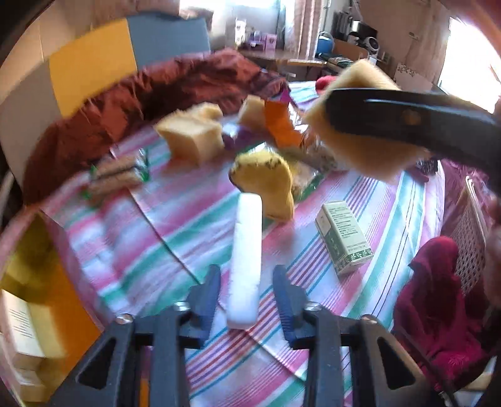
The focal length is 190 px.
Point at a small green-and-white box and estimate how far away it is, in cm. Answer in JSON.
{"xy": [348, 248], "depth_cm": 15.9}
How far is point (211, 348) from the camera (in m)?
0.134
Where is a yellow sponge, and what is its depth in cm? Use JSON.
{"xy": [261, 172], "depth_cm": 17.4}
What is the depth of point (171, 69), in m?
0.279
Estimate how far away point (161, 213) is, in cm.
20.8
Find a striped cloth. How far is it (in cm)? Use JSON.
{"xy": [140, 250], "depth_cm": 18.0}
